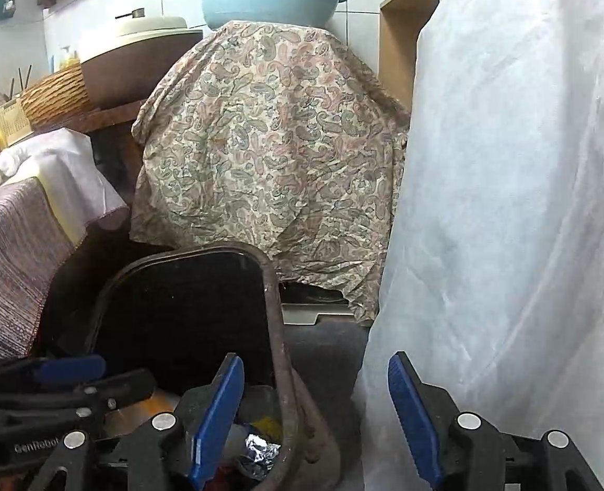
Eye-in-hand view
The real-world distance between pixel column 495, row 27 and pixel column 507, row 82 is approximately 4.9 cm.
From where the picture was taken, pixel column 102, row 299 is about 31.7 cm away.
When pixel column 495, row 27 and pixel column 185, row 486 are compared by camera distance, the farther is pixel column 495, row 27.
The camera's distance to pixel column 299, row 441 comes out to 19.1 cm.
